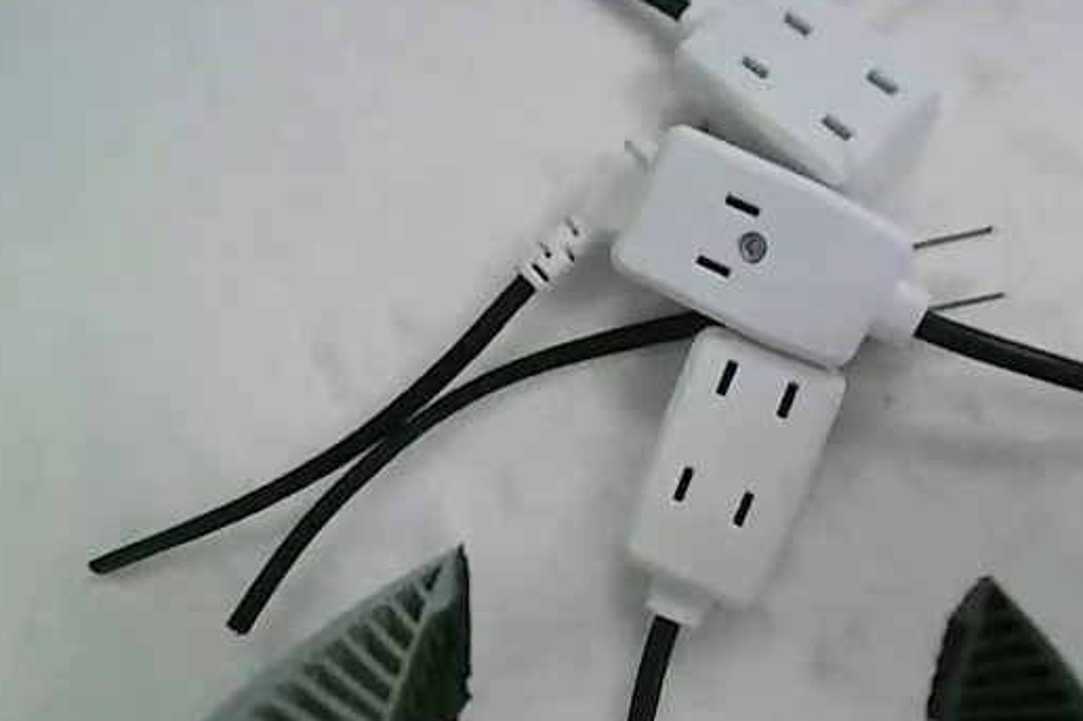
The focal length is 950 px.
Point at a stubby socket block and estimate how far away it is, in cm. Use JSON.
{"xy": [810, 83], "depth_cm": 18.3}
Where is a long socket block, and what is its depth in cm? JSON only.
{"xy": [734, 459], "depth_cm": 17.6}
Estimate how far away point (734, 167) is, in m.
0.176
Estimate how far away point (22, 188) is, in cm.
25.2
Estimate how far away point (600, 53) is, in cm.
21.7
